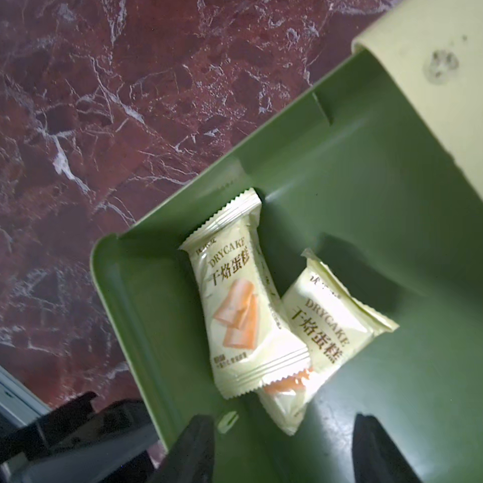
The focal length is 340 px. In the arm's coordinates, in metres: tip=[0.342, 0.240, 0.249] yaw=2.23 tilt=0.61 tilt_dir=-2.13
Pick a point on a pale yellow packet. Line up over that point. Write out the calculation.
Pale yellow packet: pixel (257, 351)
Going straight down, the gripper lands at: (316, 370)
Gap right in the picture: about -0.025 m
Gap up in the picture: about 0.010 m
Picture right, in the arm's axes = (cos(yaw), sin(yaw)) = (cos(2.23), sin(2.23)) = (-0.612, 0.790)
Picture up, in the arm's axes = (-sin(yaw), cos(yaw)) = (-0.790, -0.612)
Move = gap right * picture right + gap up * picture up = -0.025 * (-0.612, 0.790) + 0.010 * (-0.790, -0.612) = (0.007, -0.026) m
Target = tip + move = (0.342, 0.240) + (0.007, -0.026) = (0.349, 0.214) m
Length of the move = sqrt(0.007^2 + (-0.026)^2) = 0.027 m
Lined up before the move (within 0.02 m)? 0.027 >= 0.02, so no
